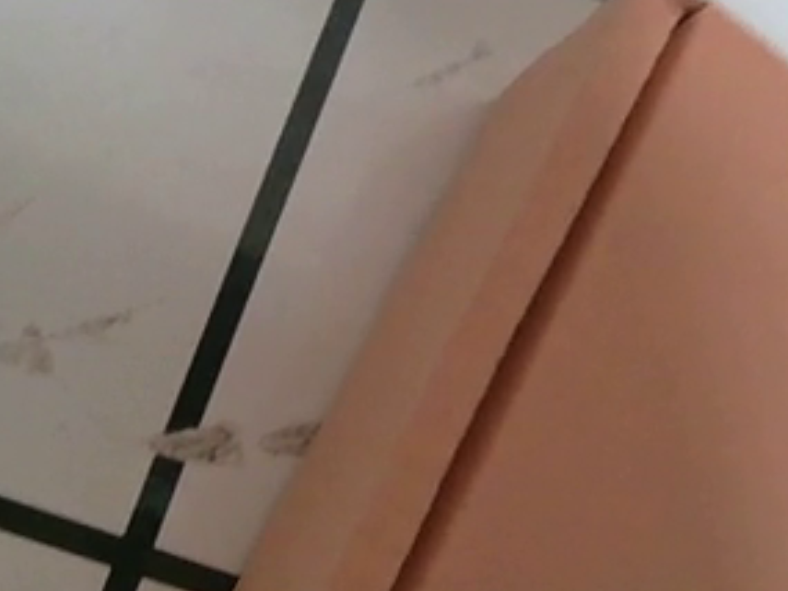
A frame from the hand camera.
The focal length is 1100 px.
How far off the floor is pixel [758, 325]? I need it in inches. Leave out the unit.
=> 1.6
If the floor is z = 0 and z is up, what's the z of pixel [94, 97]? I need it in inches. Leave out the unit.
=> 0.0
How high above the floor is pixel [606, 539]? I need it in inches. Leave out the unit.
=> 1.6
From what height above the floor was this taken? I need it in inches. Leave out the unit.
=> 5.5
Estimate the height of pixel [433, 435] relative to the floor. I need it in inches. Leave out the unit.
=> 1.5
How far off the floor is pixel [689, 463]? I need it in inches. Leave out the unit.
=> 1.6
